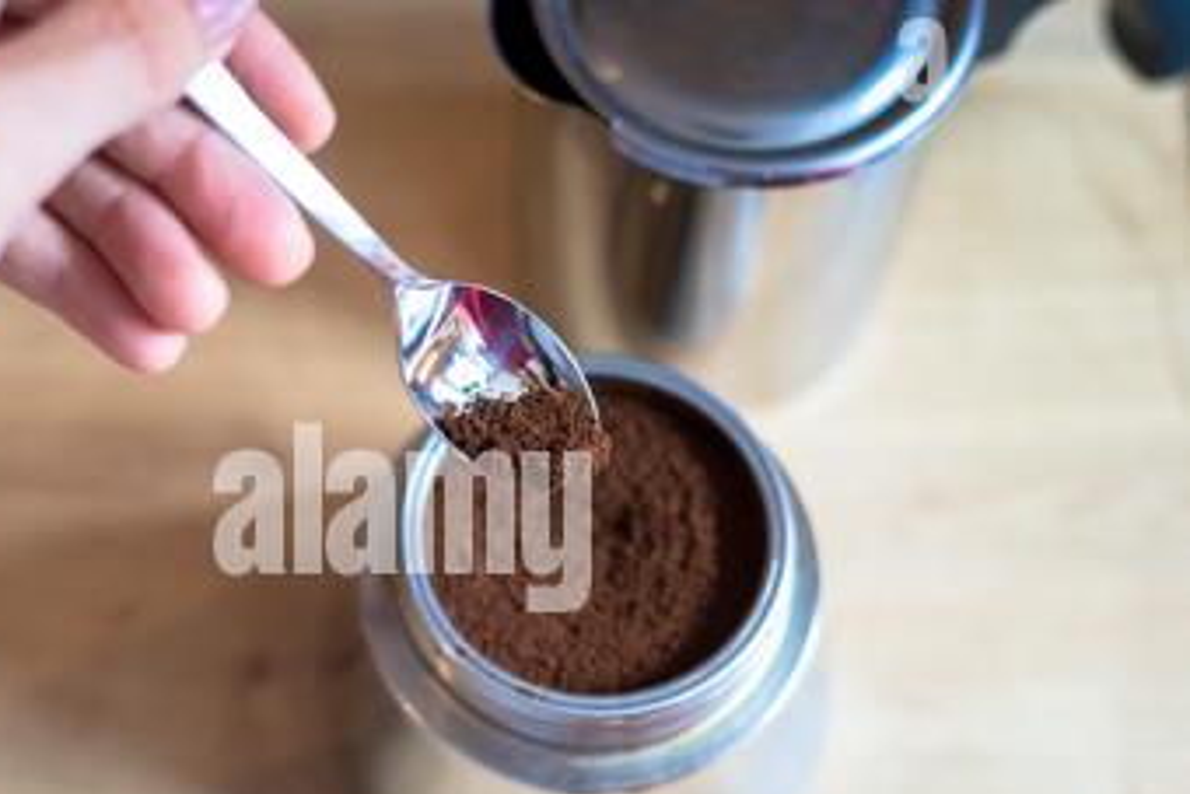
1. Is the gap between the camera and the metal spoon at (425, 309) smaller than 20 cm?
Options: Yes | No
No
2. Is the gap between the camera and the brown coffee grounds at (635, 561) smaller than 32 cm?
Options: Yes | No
No
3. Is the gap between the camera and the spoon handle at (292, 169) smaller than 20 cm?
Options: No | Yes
No
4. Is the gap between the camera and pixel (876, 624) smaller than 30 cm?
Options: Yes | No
No
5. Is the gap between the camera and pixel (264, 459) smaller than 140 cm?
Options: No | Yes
Yes
